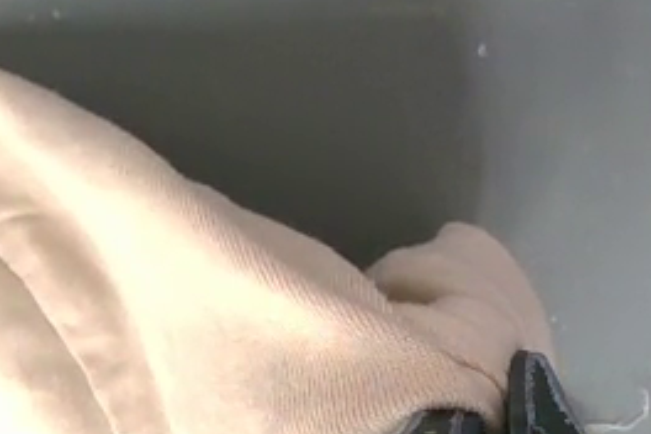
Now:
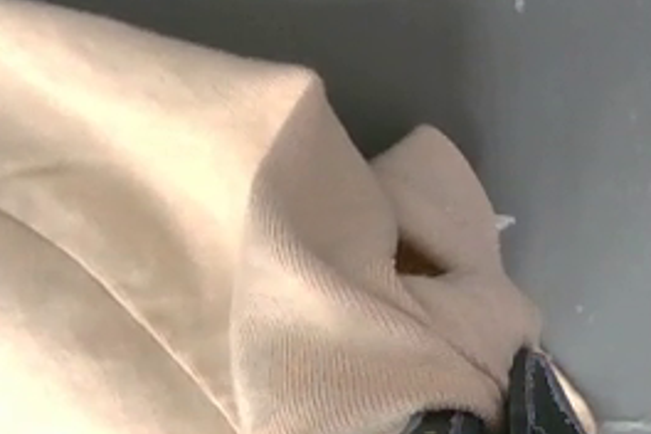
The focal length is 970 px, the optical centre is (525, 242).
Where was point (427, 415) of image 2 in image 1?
on the gripper
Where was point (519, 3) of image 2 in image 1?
[481, 50]
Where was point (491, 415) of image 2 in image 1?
on the gripper
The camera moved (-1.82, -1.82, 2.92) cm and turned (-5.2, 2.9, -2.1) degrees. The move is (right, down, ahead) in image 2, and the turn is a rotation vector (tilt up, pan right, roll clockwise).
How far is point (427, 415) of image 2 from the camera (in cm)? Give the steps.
Same point in image 1: it moves with the camera, so can't triangulate
Estimated depth ≈ 11.5 cm
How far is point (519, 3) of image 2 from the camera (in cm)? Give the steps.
Same point in image 1: (481, 50)
Lens distortion: small
Corrected for the turn = (481, 50) rotated by (5.2, -2.9, 2.1) degrees = (439, -47)
Shift in x = 439 − 519 = -80 px
Pixels from centre = 439 − 525 = -86 px
Depth = (focal length × move right − pixels from centre × move ahead) / shift = (970 × (-1.82) − (-86) × 2.92) / (-80) = (-1765.4 − (-251.12)) / (-80) = -1514.28 / (-80) = 18.9 cm
